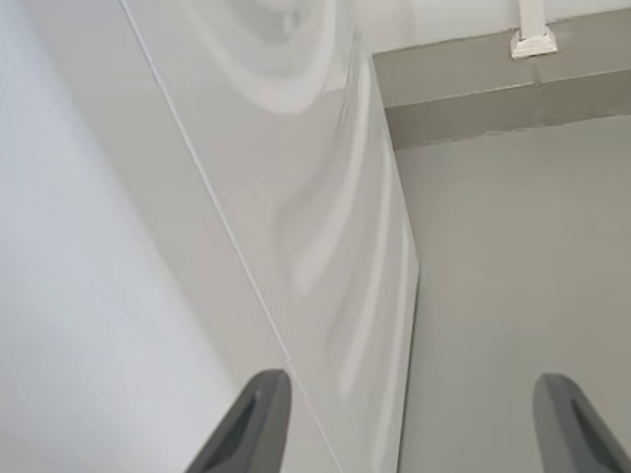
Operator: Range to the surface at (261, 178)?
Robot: 0.300m
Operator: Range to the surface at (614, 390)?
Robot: 0.506m
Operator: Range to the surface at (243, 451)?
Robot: 0.084m
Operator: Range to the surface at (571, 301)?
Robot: 0.611m
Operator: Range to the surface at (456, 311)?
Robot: 0.651m
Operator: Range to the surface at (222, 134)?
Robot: 0.266m
